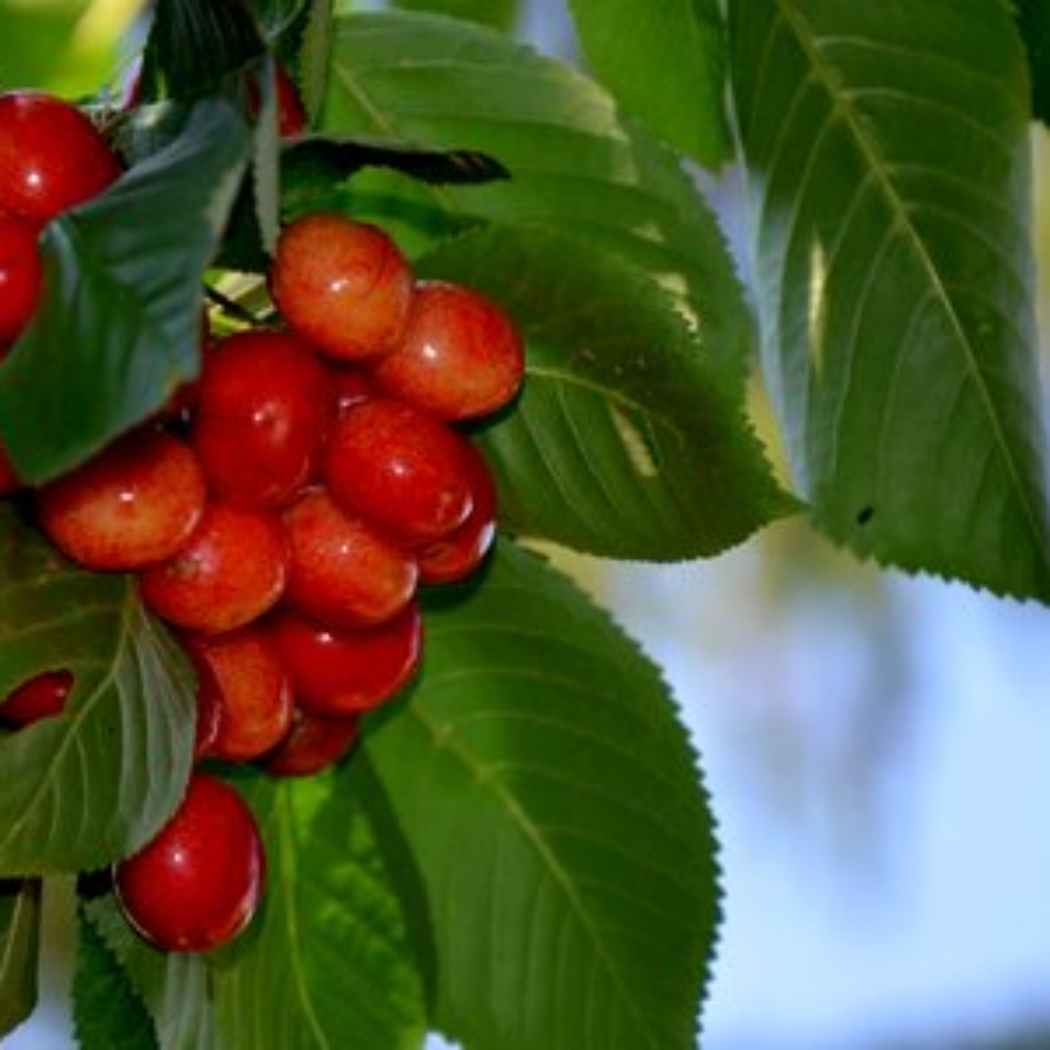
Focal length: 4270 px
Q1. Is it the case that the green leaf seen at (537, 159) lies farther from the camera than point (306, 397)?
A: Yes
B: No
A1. A

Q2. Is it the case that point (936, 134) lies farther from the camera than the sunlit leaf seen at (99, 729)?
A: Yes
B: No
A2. A

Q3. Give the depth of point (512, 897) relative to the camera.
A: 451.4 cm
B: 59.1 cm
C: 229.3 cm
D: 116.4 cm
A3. B

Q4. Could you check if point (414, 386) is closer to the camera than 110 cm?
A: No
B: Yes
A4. B

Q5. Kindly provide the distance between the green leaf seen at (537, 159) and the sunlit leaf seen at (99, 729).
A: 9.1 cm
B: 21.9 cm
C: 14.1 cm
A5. C

